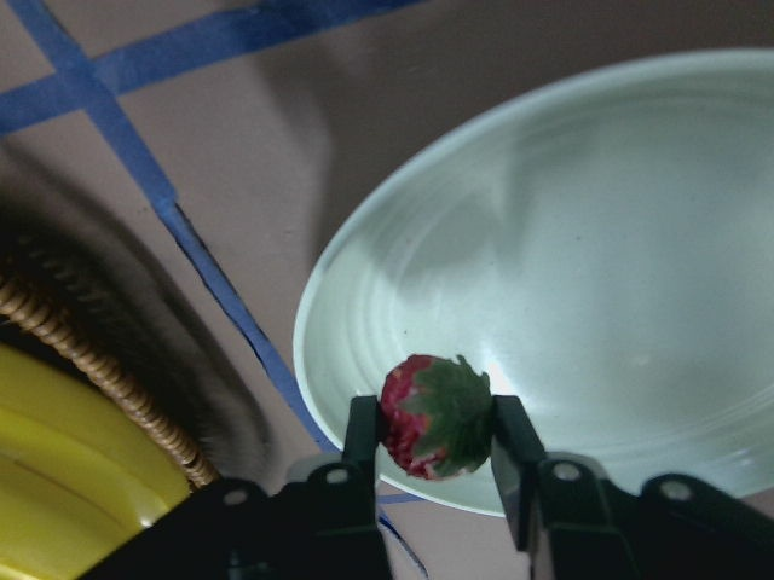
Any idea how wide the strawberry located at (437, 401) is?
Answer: 2.7 cm
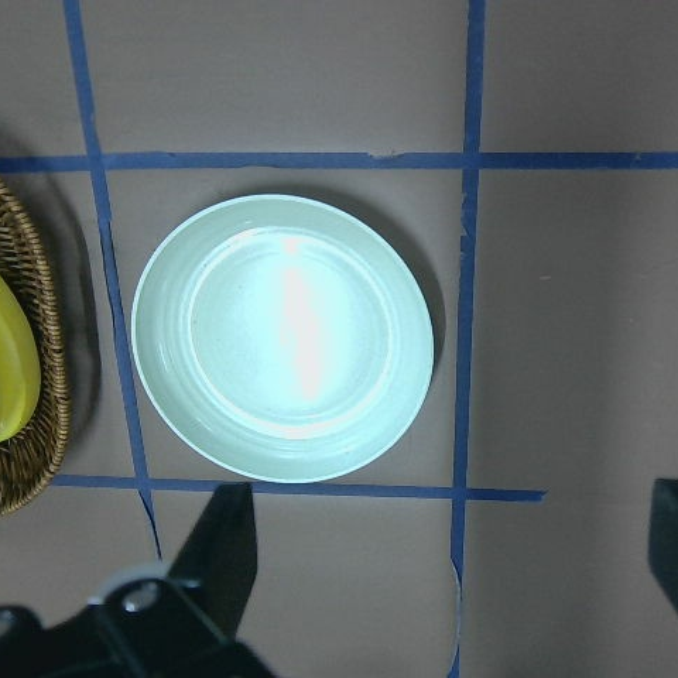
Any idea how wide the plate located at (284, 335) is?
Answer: 19.5 cm
